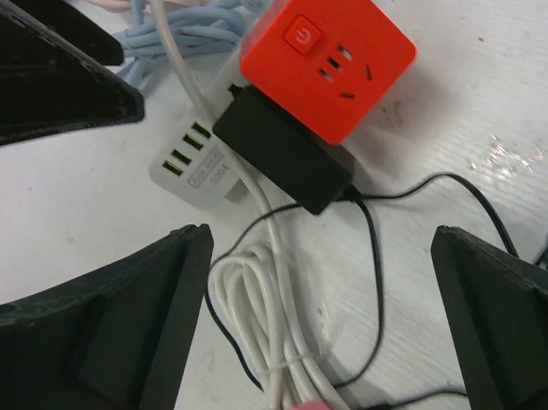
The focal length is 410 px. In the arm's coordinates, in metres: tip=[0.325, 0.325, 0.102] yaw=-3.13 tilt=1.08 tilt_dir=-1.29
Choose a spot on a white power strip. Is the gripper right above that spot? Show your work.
White power strip: pixel (191, 172)
Spot straight below the gripper: (398, 236)
Error right in the image ≈ -0.119 m
Error up in the image ≈ 0.039 m
Image right, in the arm's axes = (cos(yaw), sin(yaw)) = (cos(-3.13), sin(-3.13)) = (-1.000, -0.012)
Image up, in the arm's axes = (-sin(yaw), cos(yaw)) = (0.012, -1.000)
Move = error right · image right + error up · image up = -0.119 · (-1.000, -0.012) + 0.039 · (0.012, -1.000) = (0.119, -0.038) m
New position = tip + move = (0.325, 0.325) + (0.119, -0.038) = (0.444, 0.287) m
Length of the move = √(0.119² + (-0.038)²) = 0.125 m
Lined up (within 0.02 m)? 0.125 ≥ 0.02, so no
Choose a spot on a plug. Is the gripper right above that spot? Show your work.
Plug: pixel (327, 52)
Spot straight below the gripper: (398, 236)
Error right in the image ≈ -0.005 m
Error up in the image ≈ 0.077 m
Image right, in the arm's axes = (cos(yaw), sin(yaw)) = (cos(-3.13), sin(-3.13)) = (-1.000, -0.012)
Image up, in the arm's axes = (-sin(yaw), cos(yaw)) = (0.012, -1.000)
Move = error right · image right + error up · image up = -0.005 · (-1.000, -0.012) + 0.077 · (0.012, -1.000) = (0.006, -0.077) m
New position = tip + move = (0.325, 0.325) + (0.006, -0.077) = (0.331, 0.248) m
Length of the move = √(0.006² + (-0.077)²) = 0.077 m
Lined up (within 0.02 m)? 0.077 ≥ 0.02, so no
